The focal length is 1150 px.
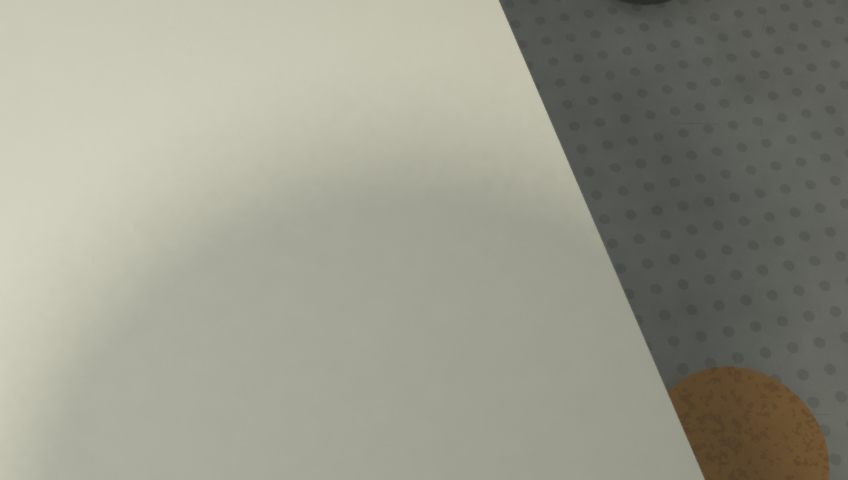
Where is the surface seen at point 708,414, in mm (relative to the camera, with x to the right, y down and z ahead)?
(156, 96, 628)

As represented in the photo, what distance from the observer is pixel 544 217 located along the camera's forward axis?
201mm

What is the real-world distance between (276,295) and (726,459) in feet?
1.569

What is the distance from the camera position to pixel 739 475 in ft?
2.013

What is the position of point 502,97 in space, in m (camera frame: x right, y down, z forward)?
(0.014, -0.026, 0.212)

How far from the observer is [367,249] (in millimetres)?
196

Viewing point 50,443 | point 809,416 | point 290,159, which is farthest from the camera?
point 809,416

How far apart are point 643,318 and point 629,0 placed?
0.224 metres

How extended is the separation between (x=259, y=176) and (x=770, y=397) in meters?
0.497

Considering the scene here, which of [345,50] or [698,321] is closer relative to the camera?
[345,50]

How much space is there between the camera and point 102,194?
0.197 metres

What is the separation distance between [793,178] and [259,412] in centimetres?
58.7

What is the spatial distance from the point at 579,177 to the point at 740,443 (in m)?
0.183

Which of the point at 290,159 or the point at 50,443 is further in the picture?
the point at 290,159

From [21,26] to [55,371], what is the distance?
69mm

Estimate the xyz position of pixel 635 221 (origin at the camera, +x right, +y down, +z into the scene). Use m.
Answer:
(0.126, -0.011, 0.685)

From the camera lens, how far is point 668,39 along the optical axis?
74.9 cm

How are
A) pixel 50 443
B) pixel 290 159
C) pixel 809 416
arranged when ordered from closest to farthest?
pixel 50 443 → pixel 290 159 → pixel 809 416

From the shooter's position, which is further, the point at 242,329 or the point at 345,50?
the point at 345,50

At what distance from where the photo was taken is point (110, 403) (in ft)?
0.592

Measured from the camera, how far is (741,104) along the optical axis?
0.729 metres

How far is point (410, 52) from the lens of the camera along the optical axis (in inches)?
8.47

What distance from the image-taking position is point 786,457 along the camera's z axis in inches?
24.40
